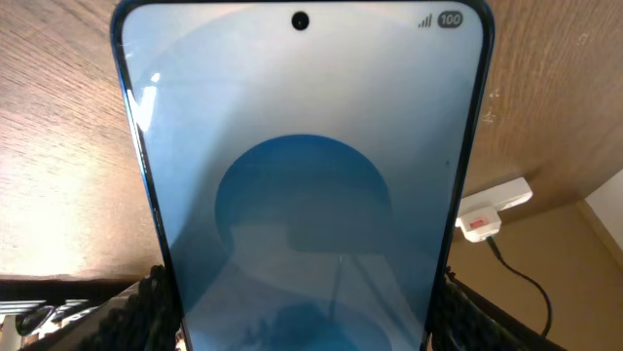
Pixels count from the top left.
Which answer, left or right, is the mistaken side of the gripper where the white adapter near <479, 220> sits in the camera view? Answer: left
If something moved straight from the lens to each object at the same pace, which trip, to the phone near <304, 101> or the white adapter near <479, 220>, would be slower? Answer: the white adapter
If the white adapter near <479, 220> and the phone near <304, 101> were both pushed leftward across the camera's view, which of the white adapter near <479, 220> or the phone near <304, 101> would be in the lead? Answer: the phone
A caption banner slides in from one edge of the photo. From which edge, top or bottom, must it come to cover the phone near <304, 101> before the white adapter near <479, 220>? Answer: top
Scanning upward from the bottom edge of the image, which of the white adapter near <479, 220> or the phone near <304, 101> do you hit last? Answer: the phone
